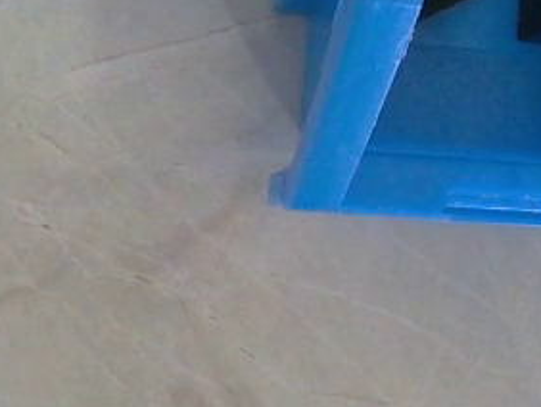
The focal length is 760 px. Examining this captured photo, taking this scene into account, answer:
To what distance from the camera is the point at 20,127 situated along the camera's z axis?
220mm

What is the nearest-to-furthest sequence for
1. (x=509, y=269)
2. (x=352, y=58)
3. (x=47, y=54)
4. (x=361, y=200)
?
(x=352, y=58) < (x=361, y=200) < (x=47, y=54) < (x=509, y=269)

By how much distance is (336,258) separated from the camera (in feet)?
0.772

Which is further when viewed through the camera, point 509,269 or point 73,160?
point 509,269

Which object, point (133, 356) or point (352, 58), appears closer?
point (352, 58)

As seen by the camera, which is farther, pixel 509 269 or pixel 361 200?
pixel 509 269

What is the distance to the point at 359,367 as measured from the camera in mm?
237

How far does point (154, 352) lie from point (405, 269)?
8.2 cm

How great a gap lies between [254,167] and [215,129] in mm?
16

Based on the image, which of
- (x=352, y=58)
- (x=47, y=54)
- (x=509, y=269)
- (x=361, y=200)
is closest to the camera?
(x=352, y=58)

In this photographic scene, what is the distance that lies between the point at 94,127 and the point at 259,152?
0.050 m

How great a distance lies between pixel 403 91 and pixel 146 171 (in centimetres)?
8.3

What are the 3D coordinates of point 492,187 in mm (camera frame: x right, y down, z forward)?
(54, -4, 184)

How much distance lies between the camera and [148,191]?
0.226 metres

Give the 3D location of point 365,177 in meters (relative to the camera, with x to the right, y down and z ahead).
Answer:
(0.023, -0.006, 0.180)

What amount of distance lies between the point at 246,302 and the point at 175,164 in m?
0.047

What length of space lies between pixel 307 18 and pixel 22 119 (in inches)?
3.58

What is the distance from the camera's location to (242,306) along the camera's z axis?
0.231 meters

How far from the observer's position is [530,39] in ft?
0.778

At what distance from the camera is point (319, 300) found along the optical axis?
0.234m

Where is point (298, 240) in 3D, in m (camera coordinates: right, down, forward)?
(0.009, 0.012, 0.233)

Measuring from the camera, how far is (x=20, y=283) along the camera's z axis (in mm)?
221

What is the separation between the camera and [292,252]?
23.3 cm
